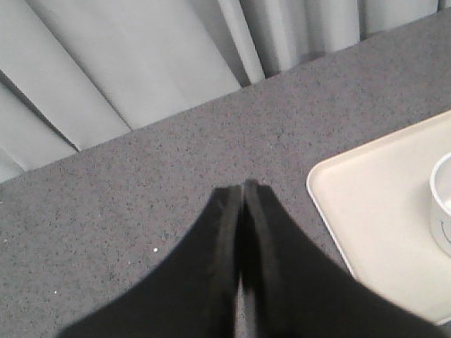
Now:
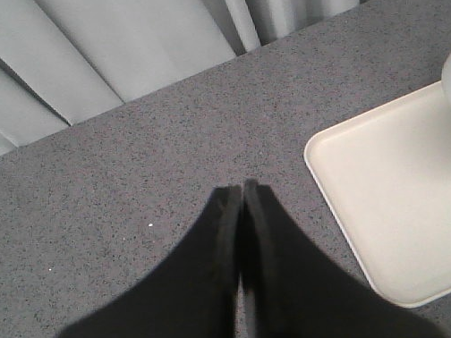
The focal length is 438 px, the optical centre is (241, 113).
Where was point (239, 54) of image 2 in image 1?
[244, 86]
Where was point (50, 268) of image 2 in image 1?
[56, 291]
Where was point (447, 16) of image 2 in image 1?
[444, 54]
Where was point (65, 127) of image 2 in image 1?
[74, 153]
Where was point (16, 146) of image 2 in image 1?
[25, 170]
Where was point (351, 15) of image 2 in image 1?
[352, 51]
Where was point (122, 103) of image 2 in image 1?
[129, 130]
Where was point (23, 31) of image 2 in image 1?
[41, 60]
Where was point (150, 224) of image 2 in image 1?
[155, 249]
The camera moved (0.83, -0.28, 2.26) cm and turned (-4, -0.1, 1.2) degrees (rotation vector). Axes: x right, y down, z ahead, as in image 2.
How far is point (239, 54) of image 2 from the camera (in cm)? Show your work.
Same point in image 1: (244, 86)
Lens distortion: small
Without the rotation = (244, 86) rotated by (4, 0.1, -1.2) degrees = (244, 55)
Shift in x = 244 - 239 = 5 px, too small to triangulate
Depth by eye: about 70.7 cm
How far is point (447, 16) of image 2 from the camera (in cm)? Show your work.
Same point in image 1: (444, 54)
Lens distortion: small
Without the rotation = (444, 54) rotated by (4, 0.1, -1.2) degrees = (446, 18)
Shift in y = 18 - 16 = 2 px, too small to triangulate
Depth by eye: about 62.6 cm
